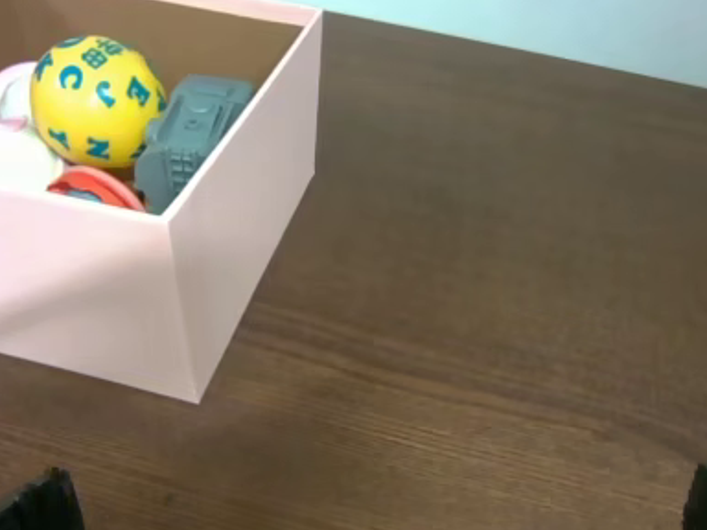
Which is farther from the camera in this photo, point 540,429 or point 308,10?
point 308,10

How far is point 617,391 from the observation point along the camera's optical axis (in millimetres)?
287

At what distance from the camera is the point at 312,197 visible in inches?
14.76

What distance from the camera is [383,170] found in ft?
1.33

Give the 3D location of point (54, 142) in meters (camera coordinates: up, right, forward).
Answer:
(0.061, -0.148, 0.300)

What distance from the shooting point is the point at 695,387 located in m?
0.29

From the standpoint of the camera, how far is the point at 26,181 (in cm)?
29.7

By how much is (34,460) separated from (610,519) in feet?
0.76

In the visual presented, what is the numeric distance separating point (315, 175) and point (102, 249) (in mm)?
208

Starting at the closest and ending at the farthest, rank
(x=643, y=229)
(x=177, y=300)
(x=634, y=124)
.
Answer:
(x=177, y=300)
(x=643, y=229)
(x=634, y=124)

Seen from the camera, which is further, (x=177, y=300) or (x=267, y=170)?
(x=267, y=170)

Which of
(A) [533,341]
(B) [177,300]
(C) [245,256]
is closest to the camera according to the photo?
(B) [177,300]

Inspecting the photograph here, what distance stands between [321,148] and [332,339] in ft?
0.56

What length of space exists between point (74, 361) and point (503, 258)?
233mm

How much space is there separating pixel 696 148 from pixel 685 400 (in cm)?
27.2

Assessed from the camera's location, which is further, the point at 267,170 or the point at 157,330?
the point at 267,170

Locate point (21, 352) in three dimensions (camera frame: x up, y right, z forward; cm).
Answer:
(-3.8, -14.5, 26.2)

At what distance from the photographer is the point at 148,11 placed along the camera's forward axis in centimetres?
34.2

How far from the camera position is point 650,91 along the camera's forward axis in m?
0.54

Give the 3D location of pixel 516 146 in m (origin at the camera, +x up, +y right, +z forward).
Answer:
(0.088, 0.122, 0.445)

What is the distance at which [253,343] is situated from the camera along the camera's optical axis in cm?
28.7

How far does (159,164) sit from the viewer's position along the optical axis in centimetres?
27.9

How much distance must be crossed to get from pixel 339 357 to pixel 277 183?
0.10 meters
